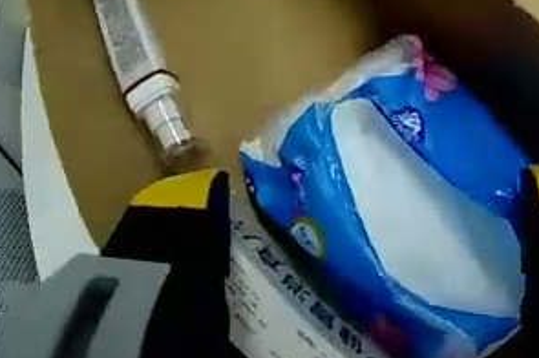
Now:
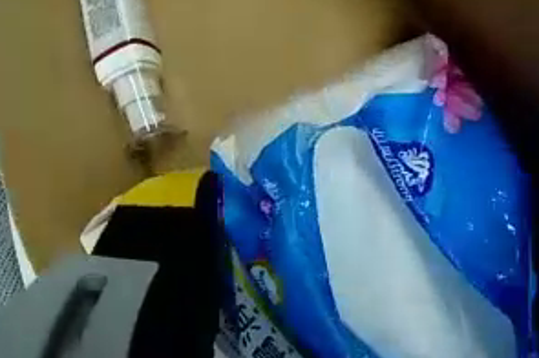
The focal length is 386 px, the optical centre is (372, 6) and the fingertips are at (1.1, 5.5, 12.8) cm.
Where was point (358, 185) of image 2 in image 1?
[368, 142]
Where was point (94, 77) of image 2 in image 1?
[126, 107]
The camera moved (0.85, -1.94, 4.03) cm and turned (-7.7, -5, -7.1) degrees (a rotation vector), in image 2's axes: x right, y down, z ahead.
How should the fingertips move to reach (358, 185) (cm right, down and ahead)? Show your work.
Same point in image 1: (368, 142)
Lens distortion: too large to triangulate
Estimated depth ~ 9.2 cm
Right of the camera ~ -0.4 cm
Down from the camera ~ 4.7 cm
From the fingertips = (right, down, depth) - fingertips = (-0.4, 4.7, 9.2) - (1.1, 5.5, 12.8) = (-1.5, -0.8, -3.6) cm
If I closed now, would that point be between the fingertips? maybe
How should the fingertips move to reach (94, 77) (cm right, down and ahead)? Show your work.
Same point in image 1: (126, 107)
Lens distortion: too large to triangulate
Estimated depth ~ 14.6 cm
Right of the camera ~ -13.2 cm
Down from the camera ~ 3.4 cm
From the fingertips = (right, down, depth) - fingertips = (-13.2, 3.4, 14.6) - (1.1, 5.5, 12.8) = (-14.3, -2.1, 1.8) cm
If I closed now, would that point be between the fingertips? no
